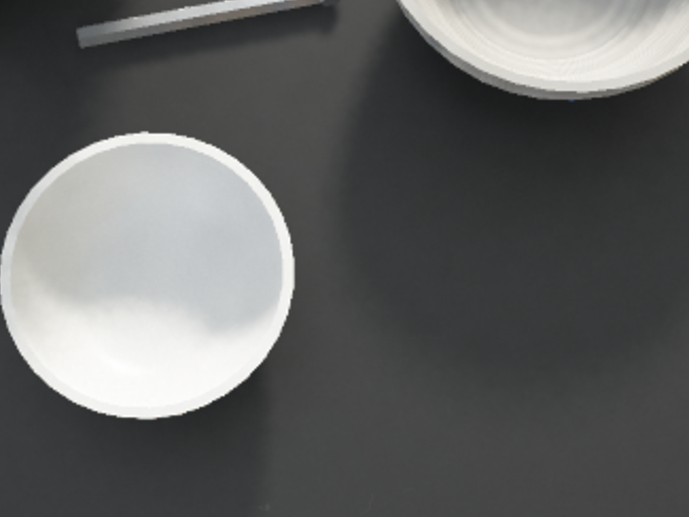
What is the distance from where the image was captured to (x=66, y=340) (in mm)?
409

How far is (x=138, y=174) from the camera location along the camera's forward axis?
41.8 cm

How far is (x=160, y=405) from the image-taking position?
393 mm

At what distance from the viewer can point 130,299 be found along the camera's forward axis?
418 mm

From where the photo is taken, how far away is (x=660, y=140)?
0.440 metres
